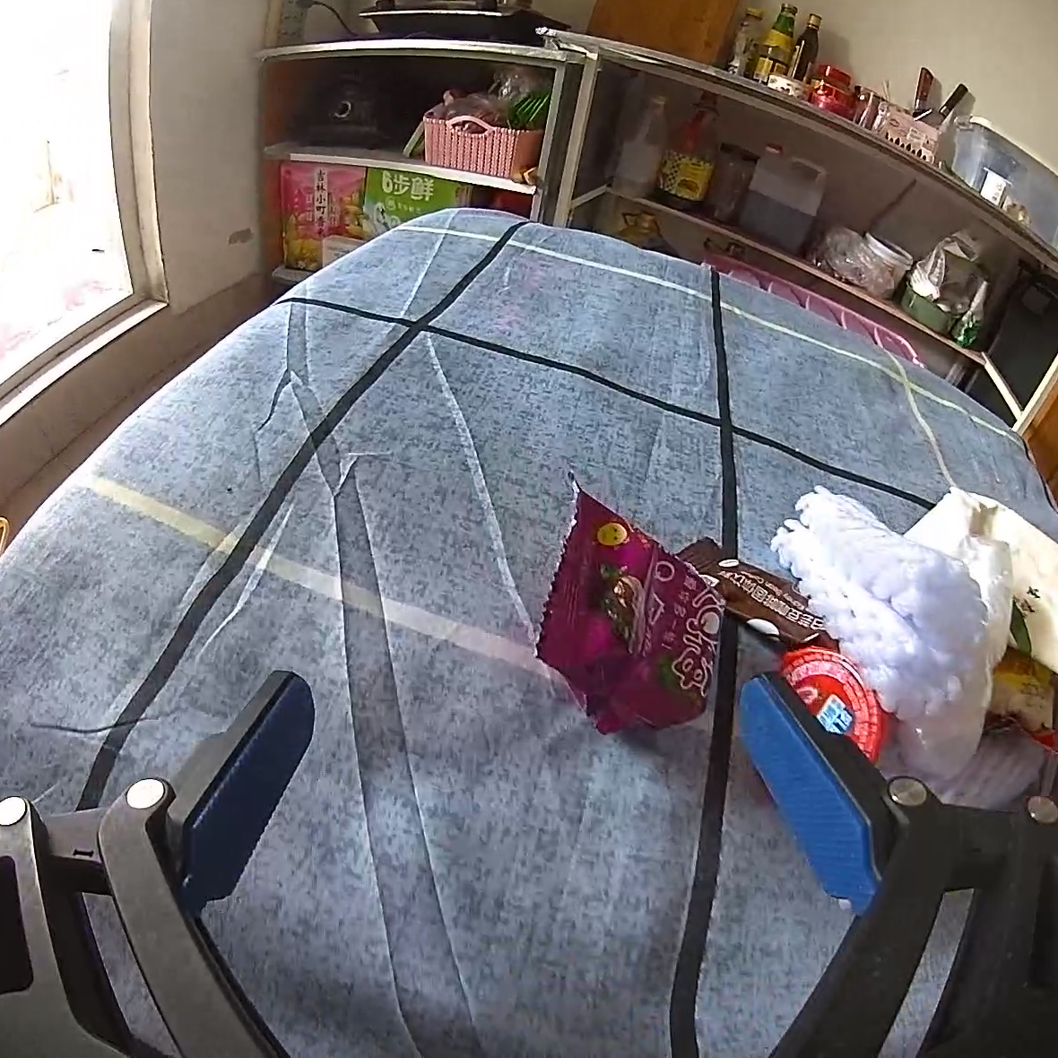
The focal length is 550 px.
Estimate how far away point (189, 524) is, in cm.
16.9
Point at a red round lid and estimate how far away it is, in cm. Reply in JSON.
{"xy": [836, 692], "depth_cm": 12.9}
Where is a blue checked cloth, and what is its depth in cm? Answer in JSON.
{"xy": [358, 574], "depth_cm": 17.0}
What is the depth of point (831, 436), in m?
0.282
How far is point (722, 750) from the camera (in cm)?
15.0
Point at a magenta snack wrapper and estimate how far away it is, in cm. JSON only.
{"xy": [623, 636], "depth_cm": 12.9}
